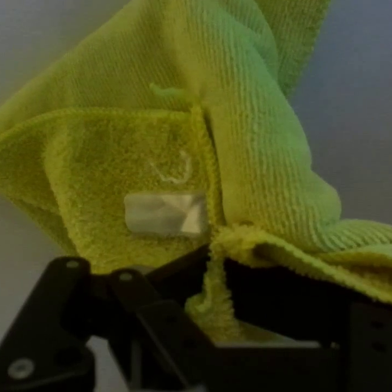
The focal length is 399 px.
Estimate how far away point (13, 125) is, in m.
0.203
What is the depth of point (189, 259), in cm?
13.7
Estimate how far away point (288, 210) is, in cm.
11.9
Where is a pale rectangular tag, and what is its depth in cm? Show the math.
Position in the image: (166, 214)
Endpoints: (165, 192), (165, 236)
Size in pixels = 236 − 192 = 44 px
Physical size ≈ 2.0 cm
Distance = focal length × physical size / size in pixels = 399 × 2.0 / 44 = 18.1 cm
